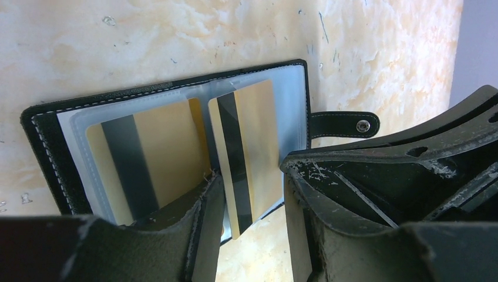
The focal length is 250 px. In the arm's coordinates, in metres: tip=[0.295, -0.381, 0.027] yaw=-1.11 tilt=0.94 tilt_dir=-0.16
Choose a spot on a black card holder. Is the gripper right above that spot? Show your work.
Black card holder: pixel (47, 146)
Where the gripper would land: (248, 172)
Gap right in the image: about -0.093 m
Gap up in the image: about 0.025 m
Image right, in the arm's axes = (cos(yaw), sin(yaw)) = (cos(-1.11), sin(-1.11)) = (0.445, -0.896)
Image up, in the arm's axes = (-sin(yaw), cos(yaw)) = (0.896, 0.445)
Move = gap right * image right + gap up * image up = -0.093 * (0.445, -0.896) + 0.025 * (0.896, 0.445) = (-0.019, 0.094) m
Goal = tip + move = (0.295, -0.381) + (-0.019, 0.094) = (0.276, -0.287) m
Distance to move = sqrt((-0.019)^2 + 0.094^2) = 0.096 m
Lined up (within 0.02 m)? 0.096 >= 0.02, so no
